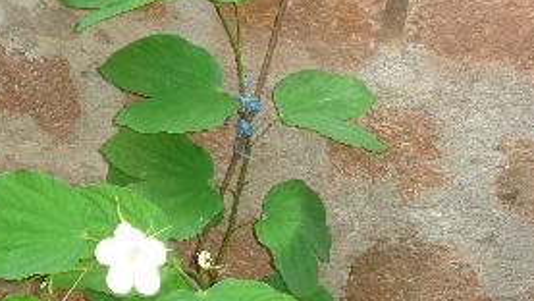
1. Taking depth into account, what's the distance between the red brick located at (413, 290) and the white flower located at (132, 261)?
Straight line: 62 cm.
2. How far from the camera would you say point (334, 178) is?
The camera is 179 cm from point (334, 178).
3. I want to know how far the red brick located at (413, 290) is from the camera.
Somewhere near 185 cm.
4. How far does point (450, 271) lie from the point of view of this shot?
182 cm.
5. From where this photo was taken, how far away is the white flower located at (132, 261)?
Estimated at 131 cm.
